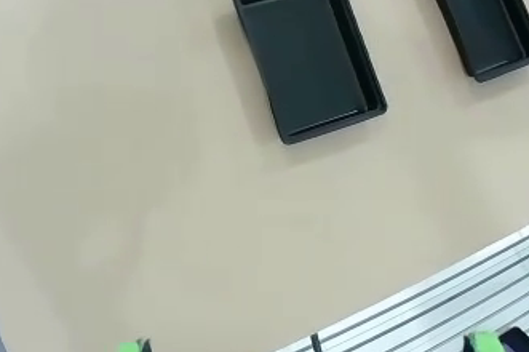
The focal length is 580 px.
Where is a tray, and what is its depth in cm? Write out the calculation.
Position in the image: (302, 34)
Opposite edges: (259, 69), (361, 34)
Size in the image = √((361 − 259)² + (69 − 34)²) = 108 px
Real size ≈ 13.1 cm
Depth = focal length × real size ÷ size in the image = 580 × 13.1 ÷ 108 = 70.4 cm
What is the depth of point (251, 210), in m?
0.64
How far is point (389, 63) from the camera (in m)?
0.72
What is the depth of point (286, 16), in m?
0.68
